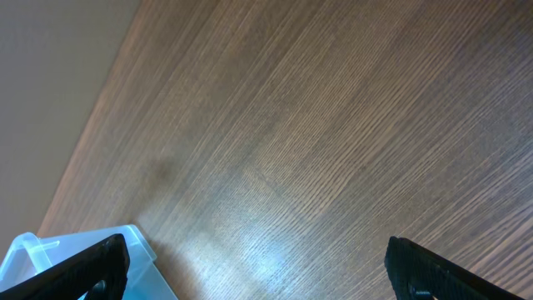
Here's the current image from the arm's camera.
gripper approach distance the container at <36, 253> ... 13.7 cm.
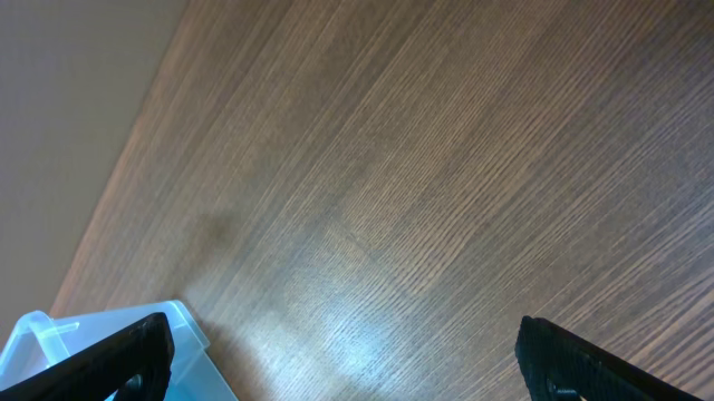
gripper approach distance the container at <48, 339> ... 13.8 cm.
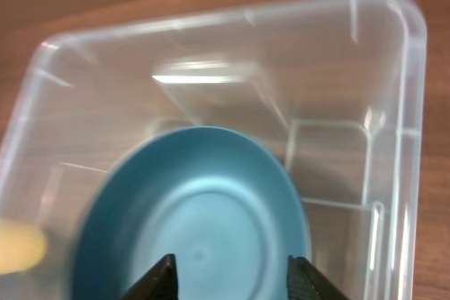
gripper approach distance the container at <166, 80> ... 17.1 cm.
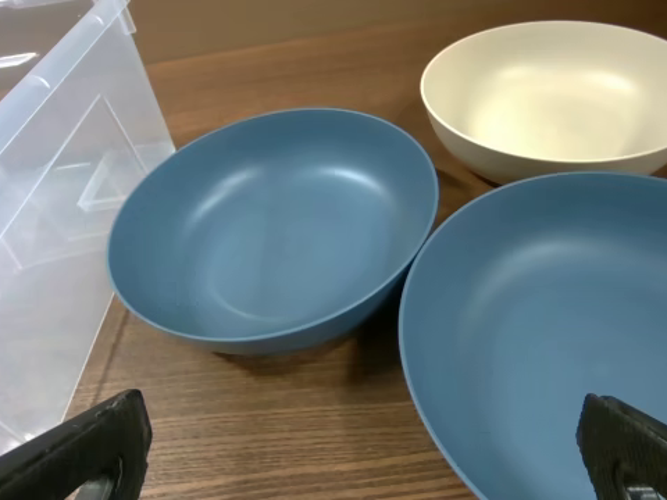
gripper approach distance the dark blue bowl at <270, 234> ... 22.5 cm.
